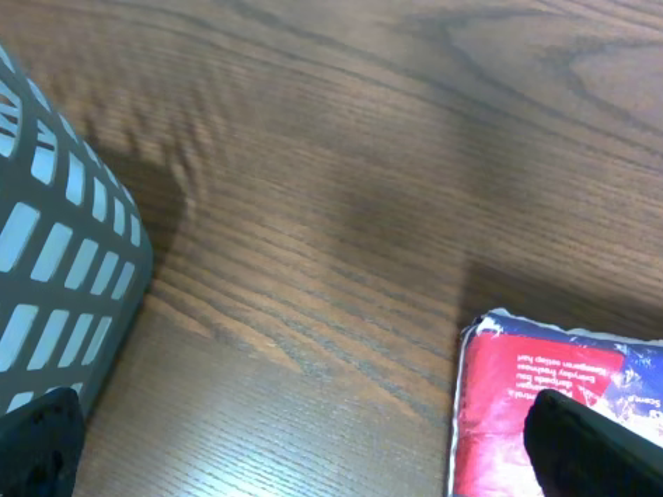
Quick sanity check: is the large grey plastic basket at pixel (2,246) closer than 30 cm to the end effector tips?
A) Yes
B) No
A
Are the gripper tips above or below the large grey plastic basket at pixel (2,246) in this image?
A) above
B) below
B
